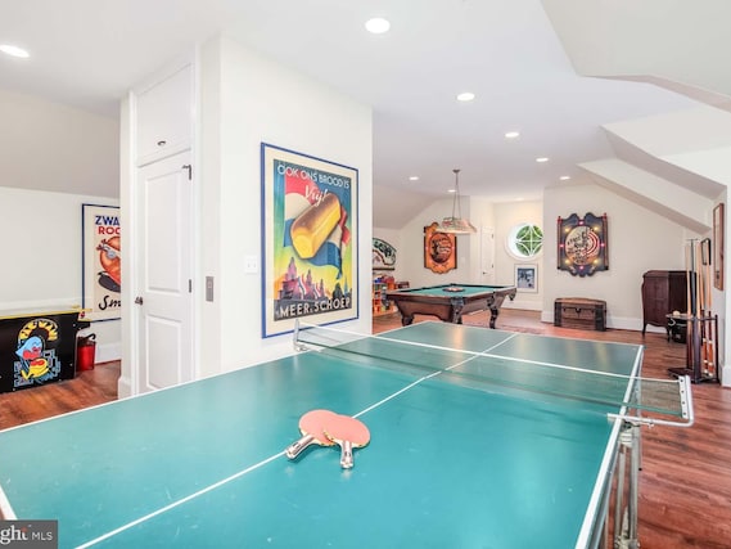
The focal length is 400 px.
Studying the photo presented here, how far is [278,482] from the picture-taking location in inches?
33.9

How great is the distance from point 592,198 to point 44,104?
761 centimetres

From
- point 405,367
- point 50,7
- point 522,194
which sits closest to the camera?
point 405,367

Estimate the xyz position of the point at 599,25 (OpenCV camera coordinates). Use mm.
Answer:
(1266, -1347, 2123)

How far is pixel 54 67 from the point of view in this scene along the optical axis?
275 cm

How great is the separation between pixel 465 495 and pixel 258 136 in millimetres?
2359

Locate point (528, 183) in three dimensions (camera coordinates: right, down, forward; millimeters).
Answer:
(2850, -1588, 6888)

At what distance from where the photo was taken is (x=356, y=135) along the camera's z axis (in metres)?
3.31

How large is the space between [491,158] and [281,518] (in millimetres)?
5212

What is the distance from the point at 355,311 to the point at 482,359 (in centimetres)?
155

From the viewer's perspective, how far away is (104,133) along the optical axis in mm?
3928

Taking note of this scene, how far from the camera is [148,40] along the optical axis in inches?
95.8

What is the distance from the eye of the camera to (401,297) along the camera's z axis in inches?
199

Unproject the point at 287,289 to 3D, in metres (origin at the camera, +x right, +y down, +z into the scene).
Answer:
(-0.52, 0.10, 2.73)

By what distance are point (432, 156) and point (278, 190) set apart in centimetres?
302

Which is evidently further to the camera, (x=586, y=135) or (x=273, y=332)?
(x=586, y=135)

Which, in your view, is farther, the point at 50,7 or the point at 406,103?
the point at 406,103

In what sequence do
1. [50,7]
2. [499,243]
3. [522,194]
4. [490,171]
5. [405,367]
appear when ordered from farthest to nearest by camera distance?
[499,243] > [522,194] > [490,171] > [50,7] > [405,367]

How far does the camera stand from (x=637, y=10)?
1.87 metres

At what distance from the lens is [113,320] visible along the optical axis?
193 inches

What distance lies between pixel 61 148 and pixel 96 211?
1028 millimetres

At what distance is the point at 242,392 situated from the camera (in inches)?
56.4

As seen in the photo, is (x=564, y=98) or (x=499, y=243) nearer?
(x=564, y=98)
